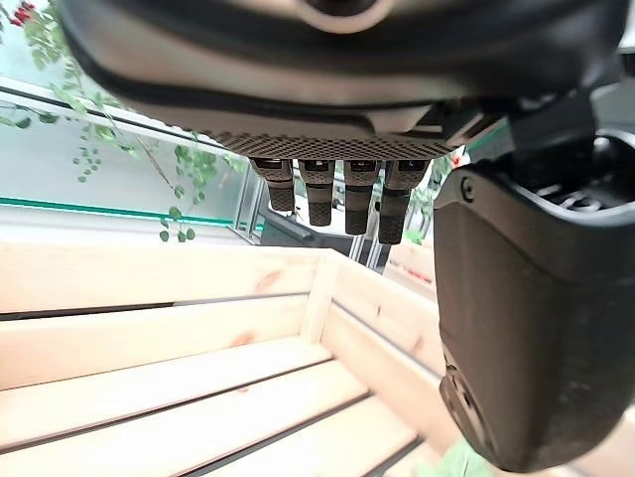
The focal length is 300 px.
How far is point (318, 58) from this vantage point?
0.166 ft

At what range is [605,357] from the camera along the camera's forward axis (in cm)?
7.3

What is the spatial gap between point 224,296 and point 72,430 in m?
0.164

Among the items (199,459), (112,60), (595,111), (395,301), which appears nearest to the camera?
(112,60)

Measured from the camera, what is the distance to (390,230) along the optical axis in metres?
0.173

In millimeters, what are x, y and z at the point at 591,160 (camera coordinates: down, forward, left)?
(-19, 67, -57)

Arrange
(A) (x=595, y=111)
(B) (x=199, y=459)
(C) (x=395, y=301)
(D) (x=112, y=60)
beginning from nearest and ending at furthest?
(D) (x=112, y=60), (A) (x=595, y=111), (B) (x=199, y=459), (C) (x=395, y=301)

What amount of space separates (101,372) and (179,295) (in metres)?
0.092

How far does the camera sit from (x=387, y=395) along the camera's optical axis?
34.7cm

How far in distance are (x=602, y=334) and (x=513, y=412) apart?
0.037m

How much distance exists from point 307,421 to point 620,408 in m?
0.260

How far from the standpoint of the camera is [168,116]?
0.063m

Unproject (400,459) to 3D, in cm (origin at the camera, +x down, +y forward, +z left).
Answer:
(18.7, 26.7, -5.8)

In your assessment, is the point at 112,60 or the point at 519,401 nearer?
the point at 112,60

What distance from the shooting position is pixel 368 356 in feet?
1.235

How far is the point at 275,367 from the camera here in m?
0.354

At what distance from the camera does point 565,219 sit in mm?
62

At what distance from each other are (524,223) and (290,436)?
27.1 cm

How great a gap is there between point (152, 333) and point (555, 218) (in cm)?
33.8

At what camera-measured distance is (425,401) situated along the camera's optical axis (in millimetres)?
317

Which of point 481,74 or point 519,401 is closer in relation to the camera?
point 481,74

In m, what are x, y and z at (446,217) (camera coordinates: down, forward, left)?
(-0.009, 0.087, -0.032)
